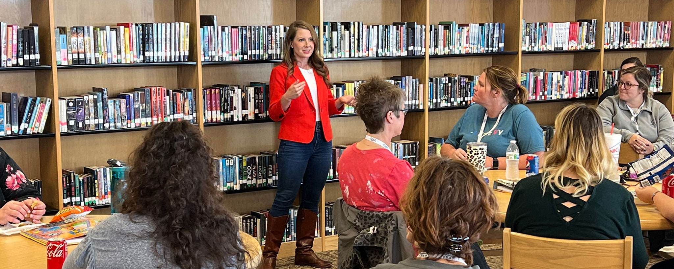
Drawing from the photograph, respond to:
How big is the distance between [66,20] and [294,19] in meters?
1.46

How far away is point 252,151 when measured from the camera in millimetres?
4508

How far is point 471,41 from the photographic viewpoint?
4.98 metres

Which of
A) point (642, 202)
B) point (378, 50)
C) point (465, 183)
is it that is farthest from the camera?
point (378, 50)

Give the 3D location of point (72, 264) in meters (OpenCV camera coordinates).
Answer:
(-0.68, 0.34, 1.71)

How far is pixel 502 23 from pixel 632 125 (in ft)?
4.04

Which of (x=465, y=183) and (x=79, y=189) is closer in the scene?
(x=465, y=183)

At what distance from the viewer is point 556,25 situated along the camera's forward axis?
17.5 feet

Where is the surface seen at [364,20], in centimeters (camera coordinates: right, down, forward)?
(20, -83, 482)

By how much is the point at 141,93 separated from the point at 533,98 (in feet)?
10.2

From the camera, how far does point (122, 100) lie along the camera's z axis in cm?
382

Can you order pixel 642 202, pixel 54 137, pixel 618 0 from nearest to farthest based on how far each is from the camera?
pixel 642 202 → pixel 54 137 → pixel 618 0

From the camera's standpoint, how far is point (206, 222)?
1.69m

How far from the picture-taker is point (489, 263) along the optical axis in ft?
14.0

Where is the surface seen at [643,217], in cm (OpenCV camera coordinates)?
(121, 33, 261)

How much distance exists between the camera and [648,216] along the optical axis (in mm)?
2609

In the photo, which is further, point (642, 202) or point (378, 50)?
point (378, 50)

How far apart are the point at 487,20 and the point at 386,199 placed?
3.22 metres

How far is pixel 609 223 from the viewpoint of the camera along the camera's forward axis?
88.7 inches

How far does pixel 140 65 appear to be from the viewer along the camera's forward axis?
3967 millimetres

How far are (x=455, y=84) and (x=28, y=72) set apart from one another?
290 cm

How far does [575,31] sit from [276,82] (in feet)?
9.20
